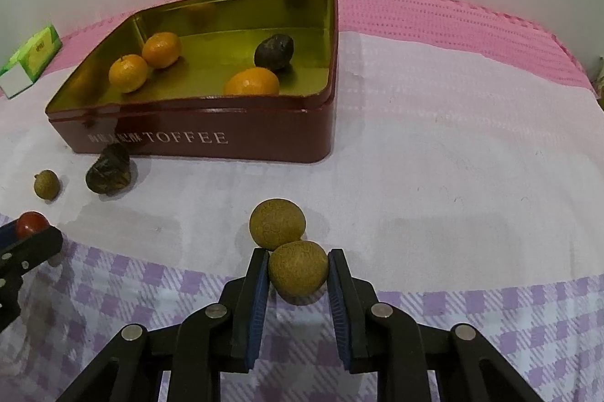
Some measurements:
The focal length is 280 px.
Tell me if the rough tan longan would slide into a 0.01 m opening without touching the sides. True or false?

False.

